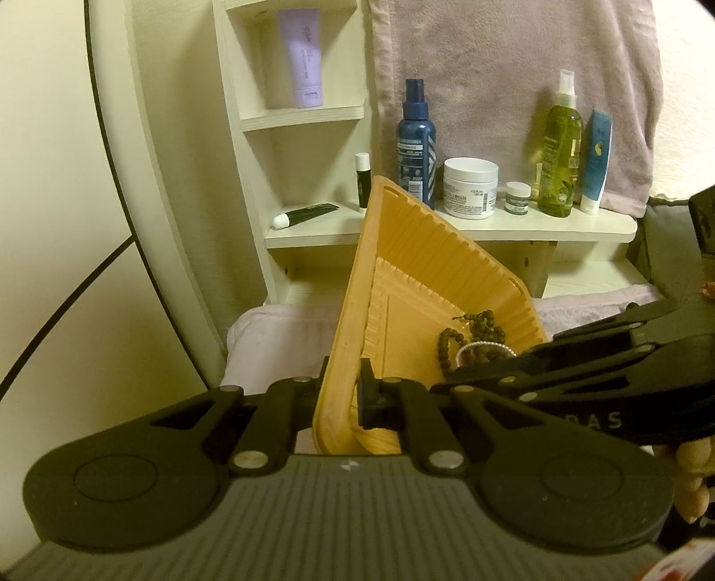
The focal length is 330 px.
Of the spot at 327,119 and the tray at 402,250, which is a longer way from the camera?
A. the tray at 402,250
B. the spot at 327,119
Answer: A
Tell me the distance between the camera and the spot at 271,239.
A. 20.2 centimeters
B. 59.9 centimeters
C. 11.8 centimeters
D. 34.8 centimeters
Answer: D
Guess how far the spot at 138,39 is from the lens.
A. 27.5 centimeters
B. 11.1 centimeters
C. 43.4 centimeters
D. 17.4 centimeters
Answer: A
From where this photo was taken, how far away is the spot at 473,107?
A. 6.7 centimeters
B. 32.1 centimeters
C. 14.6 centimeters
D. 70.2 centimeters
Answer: B
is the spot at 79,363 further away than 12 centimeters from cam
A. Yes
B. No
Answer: A
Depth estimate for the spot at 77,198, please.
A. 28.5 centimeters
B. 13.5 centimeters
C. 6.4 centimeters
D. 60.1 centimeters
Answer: A
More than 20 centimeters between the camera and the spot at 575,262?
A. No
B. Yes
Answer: B
